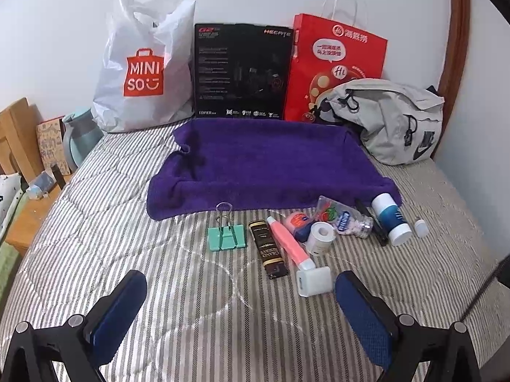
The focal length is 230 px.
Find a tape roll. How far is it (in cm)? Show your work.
Location: (321, 237)
Edge pixels: (315, 256), (326, 222)
Span in the image = √((326 - 315)² + (256 - 222)²) = 36 px
True span ≈ 4.1 cm
Depth = focal length · true span / span in the image = 230 · 4.1 / 36 = 26.2 cm
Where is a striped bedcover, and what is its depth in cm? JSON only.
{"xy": [223, 345], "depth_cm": 17.8}
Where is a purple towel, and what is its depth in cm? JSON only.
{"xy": [252, 164], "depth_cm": 37.2}
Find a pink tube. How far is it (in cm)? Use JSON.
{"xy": [280, 233], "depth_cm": 26.4}
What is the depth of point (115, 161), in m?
0.382
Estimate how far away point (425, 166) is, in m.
0.445
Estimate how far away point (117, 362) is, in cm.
15.2
